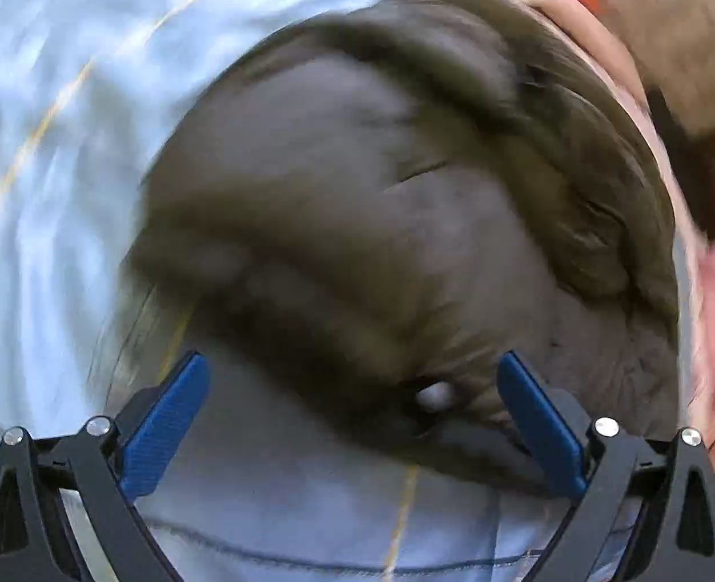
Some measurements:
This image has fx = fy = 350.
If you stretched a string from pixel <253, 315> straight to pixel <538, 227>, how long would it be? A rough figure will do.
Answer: Looks like 0.23 metres.
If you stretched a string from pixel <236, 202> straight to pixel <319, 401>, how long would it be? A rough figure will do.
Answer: Looks like 0.11 metres.
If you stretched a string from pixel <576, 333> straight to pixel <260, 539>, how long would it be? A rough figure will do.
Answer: Looks like 0.27 metres.
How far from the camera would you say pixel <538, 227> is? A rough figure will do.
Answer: Looks like 0.26 metres.
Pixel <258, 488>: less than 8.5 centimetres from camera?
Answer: no
